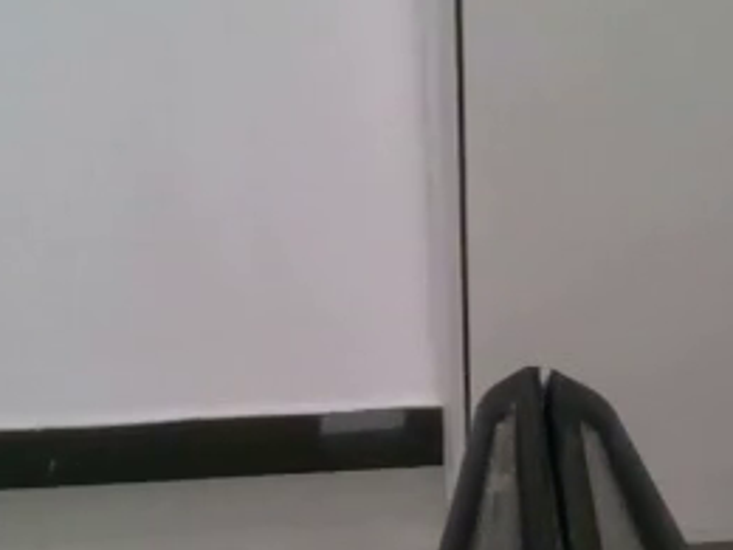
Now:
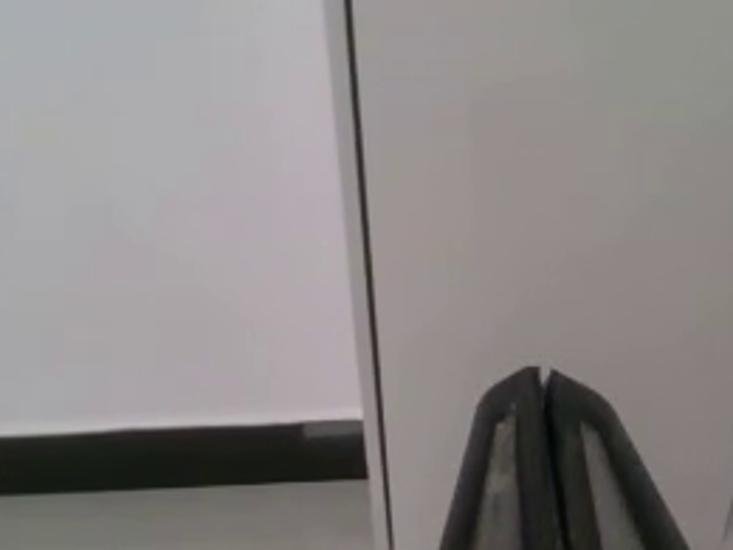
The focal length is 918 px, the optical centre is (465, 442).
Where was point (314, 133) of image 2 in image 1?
[383, 123]
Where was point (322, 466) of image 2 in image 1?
[382, 454]
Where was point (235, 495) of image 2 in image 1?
[296, 483]
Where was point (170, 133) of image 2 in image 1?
[241, 125]
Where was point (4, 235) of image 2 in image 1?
[75, 227]
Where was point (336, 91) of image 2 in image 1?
[444, 77]
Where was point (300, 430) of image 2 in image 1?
[361, 418]
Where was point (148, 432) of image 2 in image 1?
[211, 422]
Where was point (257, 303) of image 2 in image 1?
[322, 292]
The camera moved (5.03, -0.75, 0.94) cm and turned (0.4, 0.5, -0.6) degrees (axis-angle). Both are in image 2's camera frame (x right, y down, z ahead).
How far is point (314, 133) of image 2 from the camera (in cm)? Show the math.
Match in image 1: (383, 123)
Lens distortion: small
Without the rotation = (383, 123) rotated by (-0.4, -0.5, 0.6) degrees = (378, 129)
Disparity in x = 378 - 314 = 64 px
Pixels from centre = 378 - 465 = -87 px
Depth = (focal length · move right - pixels from centre · move ahead) / disparity = (918 · 5.03 - (-87) · 0.94) / 64 = (4617.54 - (-81.78)) / 64 = 4699.32 / 64 = 73.4 cm
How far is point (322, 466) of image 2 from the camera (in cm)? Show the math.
Match in image 1: (382, 454)
Lens distortion: small
Without the rotation = (382, 454) rotated by (-0.4, -0.5, 0.6) degrees = (374, 460)
Disparity in x = 374 - 322 = 52 px
Pixels from centre = 374 - 465 = -91 px
Depth = (focal length · move right - pixels from centre · move ahead) / disparity = (918 · 5.03 - (-91) · 0.94) / 52 = (4617.54 - (-85.54)) / 52 = 4703.08 / 52 = 90.4 cm
